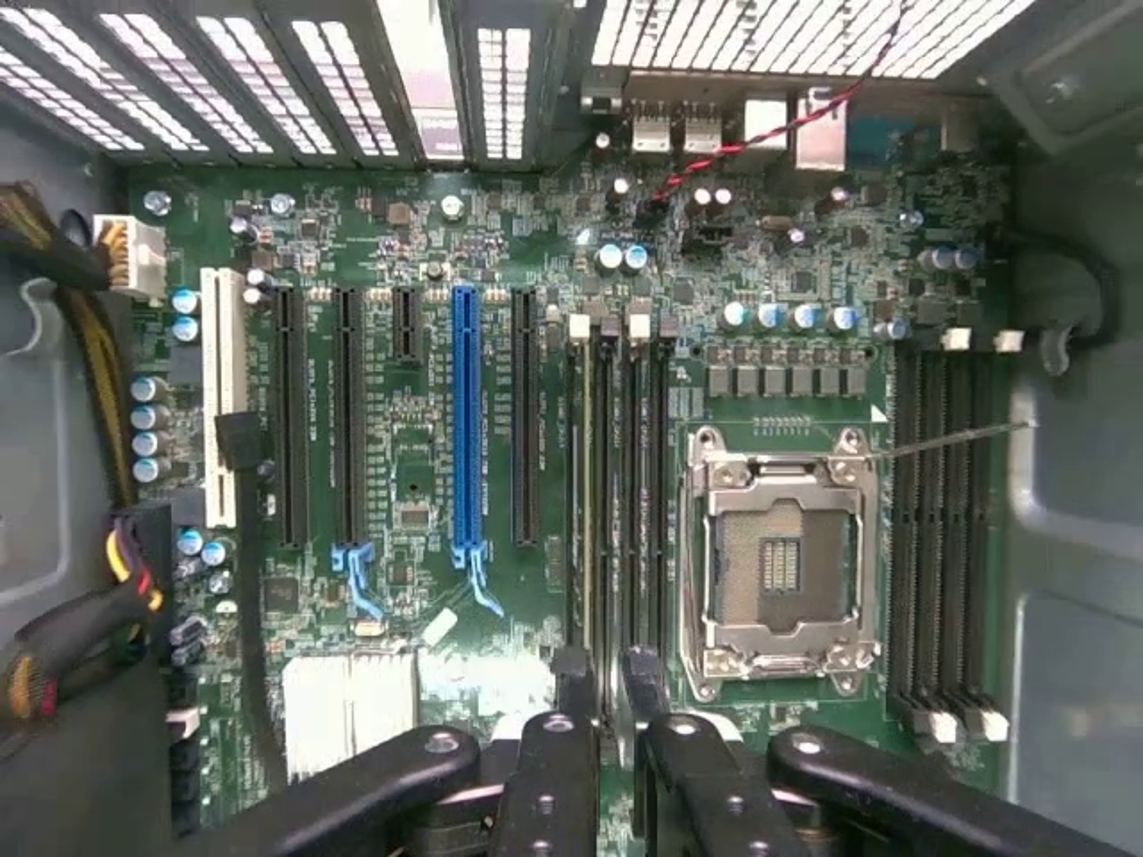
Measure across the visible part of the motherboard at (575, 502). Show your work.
Actual span: about 30.5 cm
Opposite edges: (176, 519), (1002, 484)
Span in the image = sqrt((1002 - 176)^2 + (519 - 484)^2) = 827 px
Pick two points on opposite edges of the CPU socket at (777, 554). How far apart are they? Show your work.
Actual span: about 8.3 cm
Opposite edges: (776, 453), (779, 676)
Span in the image = sqrt((779 - 776)^2 + (676 - 453)^2) = 223 px
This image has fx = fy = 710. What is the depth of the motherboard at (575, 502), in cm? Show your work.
Depth = focal length * actual span / span in the image = 710 * 30.5 / 827 = 26.2 cm
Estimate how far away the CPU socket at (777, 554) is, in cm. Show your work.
Depth = focal length * actual span / span in the image = 710 * 8.3 / 223 = 26.4 cm
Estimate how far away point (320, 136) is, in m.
0.217
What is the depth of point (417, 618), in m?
0.254
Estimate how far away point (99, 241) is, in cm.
21.2
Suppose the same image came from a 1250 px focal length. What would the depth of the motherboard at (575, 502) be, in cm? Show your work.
Depth = focal length * actual span / span in the image = 1250 * 30.5 / 827 = 46.1 cm
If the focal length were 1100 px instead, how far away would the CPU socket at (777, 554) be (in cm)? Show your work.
Depth = focal length * actual span / span in the image = 1100 * 8.3 / 223 = 40.9 cm
